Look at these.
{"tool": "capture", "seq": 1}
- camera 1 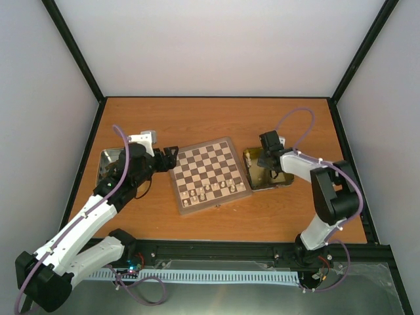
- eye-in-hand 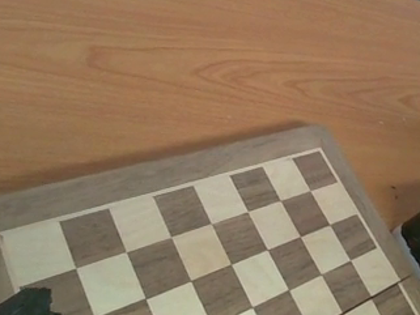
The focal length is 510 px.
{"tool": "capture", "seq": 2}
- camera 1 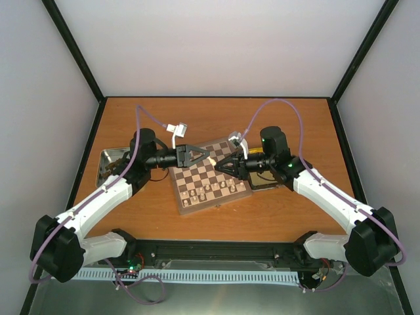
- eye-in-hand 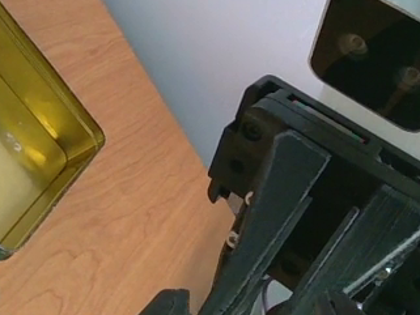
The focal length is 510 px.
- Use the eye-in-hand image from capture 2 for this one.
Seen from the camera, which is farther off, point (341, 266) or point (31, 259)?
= point (31, 259)
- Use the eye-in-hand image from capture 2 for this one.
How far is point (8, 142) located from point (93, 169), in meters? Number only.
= 0.103
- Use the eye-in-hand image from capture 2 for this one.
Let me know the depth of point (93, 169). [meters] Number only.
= 0.530
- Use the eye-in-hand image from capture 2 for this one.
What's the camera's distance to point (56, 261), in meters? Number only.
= 0.439
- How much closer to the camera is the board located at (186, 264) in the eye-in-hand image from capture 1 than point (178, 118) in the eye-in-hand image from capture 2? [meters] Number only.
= 0.477
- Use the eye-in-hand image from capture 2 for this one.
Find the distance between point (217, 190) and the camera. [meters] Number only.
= 0.219
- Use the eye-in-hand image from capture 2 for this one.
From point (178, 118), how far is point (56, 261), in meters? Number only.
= 0.395
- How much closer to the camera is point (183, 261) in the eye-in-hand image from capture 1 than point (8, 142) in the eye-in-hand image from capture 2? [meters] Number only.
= 0.126
